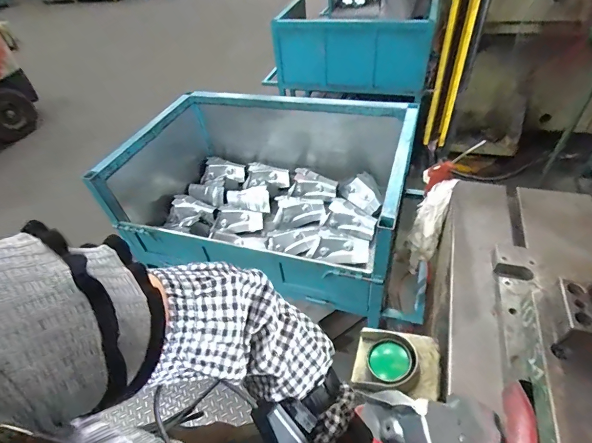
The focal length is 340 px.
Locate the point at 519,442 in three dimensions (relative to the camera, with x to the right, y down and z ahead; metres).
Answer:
(0.270, 0.267, 0.408)

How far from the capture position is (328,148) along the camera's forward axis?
4.893 ft

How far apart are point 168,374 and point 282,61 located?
7.558 ft

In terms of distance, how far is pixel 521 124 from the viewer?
7.445ft

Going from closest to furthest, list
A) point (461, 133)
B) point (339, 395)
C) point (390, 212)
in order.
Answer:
point (339, 395) < point (390, 212) < point (461, 133)

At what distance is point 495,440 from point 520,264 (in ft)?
1.048

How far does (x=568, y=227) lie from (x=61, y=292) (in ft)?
2.841

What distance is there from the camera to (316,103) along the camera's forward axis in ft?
4.459

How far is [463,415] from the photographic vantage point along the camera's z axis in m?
0.416

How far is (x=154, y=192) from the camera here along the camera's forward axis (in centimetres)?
151.5

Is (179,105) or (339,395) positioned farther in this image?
(179,105)

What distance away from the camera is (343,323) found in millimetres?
1585

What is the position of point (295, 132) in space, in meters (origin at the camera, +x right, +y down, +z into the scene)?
(-0.003, -0.387, 1.464)

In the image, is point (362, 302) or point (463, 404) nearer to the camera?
point (463, 404)

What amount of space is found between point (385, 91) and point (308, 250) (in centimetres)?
150.9

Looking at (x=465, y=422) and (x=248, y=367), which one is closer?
(x=248, y=367)

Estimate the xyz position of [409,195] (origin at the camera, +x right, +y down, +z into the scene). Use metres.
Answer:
(0.470, -0.106, 1.393)

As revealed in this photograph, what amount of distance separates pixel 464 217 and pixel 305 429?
61.3 cm

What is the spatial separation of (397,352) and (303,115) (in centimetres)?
105.4

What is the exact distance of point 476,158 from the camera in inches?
100.12

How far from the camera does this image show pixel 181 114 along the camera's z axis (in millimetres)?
1423

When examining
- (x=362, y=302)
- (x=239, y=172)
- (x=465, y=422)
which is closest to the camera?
(x=465, y=422)

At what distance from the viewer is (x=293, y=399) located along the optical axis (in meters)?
0.327
